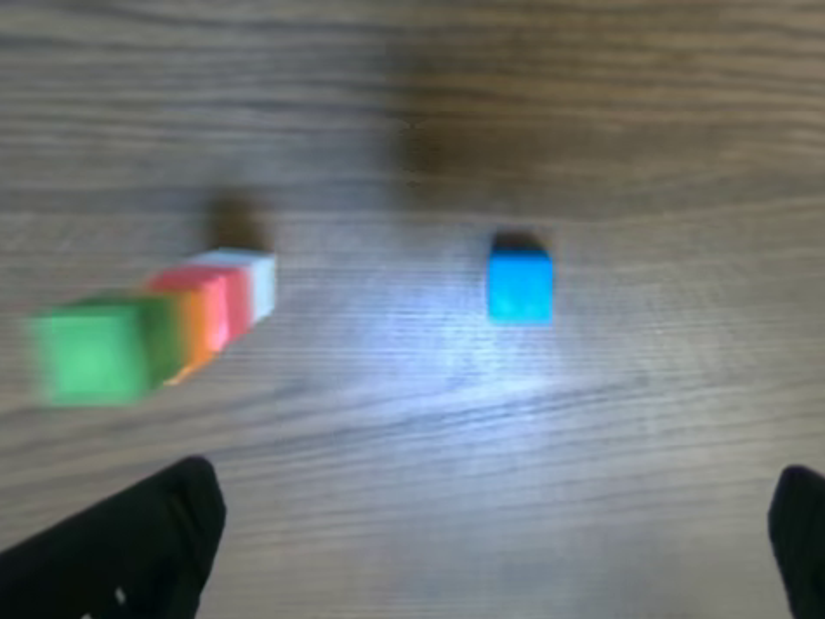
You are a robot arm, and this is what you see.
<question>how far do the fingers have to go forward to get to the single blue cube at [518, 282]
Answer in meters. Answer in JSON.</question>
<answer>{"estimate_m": 0.137}</answer>
